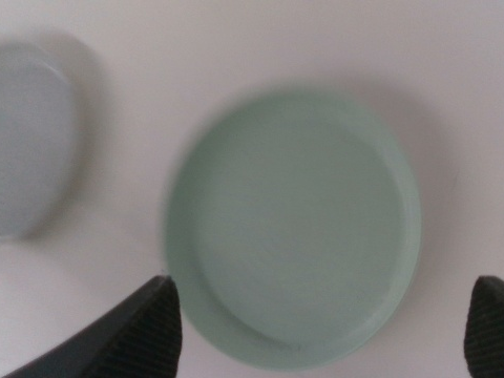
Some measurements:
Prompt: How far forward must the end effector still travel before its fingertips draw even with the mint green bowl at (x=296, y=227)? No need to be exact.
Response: 22 cm

